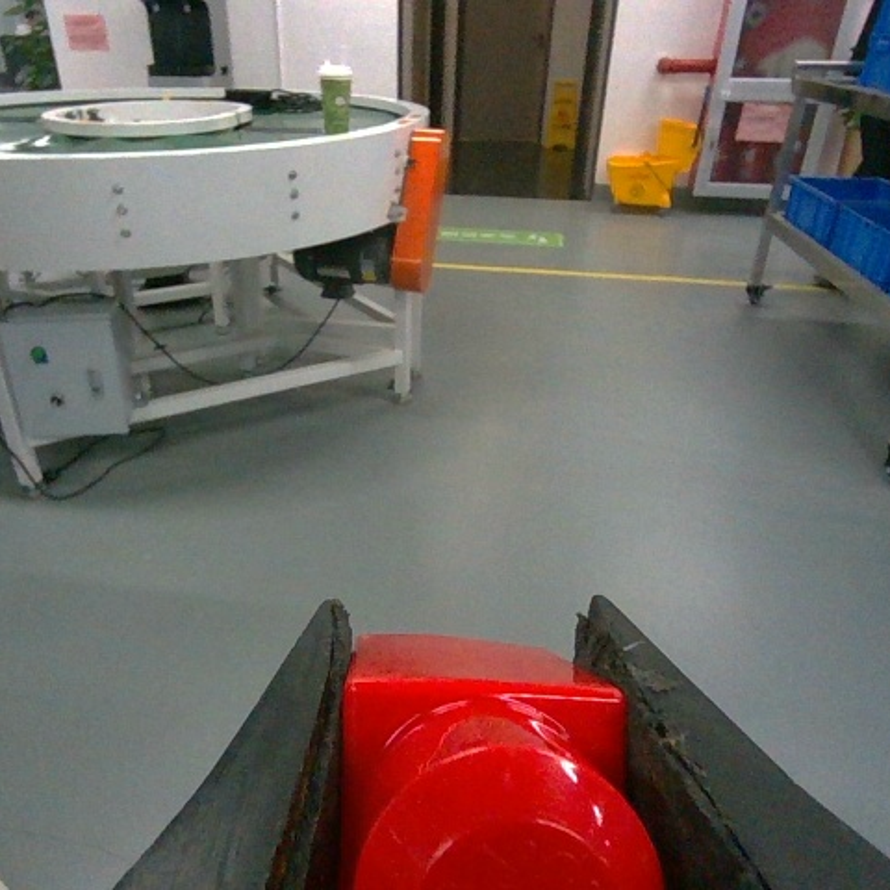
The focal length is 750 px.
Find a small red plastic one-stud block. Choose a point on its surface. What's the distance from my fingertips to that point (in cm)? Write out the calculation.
Where the fingertips would meet: pixel (460, 631), depth ~ 10.1 cm
Small red plastic one-stud block: pixel (484, 750), depth ~ 6.8 cm
Forward = object depth - fingertip depth = 6.8 - 10.1 = -3.3 cm
Right of the fingertips ~ -0.1 cm
Down from the fingertips ~ 0.3 cm
Total distance = sqrt(forward**2 + right**2 + down**2) = sqrt((-3.3)**2 + (-0.1)**2 + 0.3**2) = 3.3 cm
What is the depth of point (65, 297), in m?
1.834
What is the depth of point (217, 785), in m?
0.067
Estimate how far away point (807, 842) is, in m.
0.064
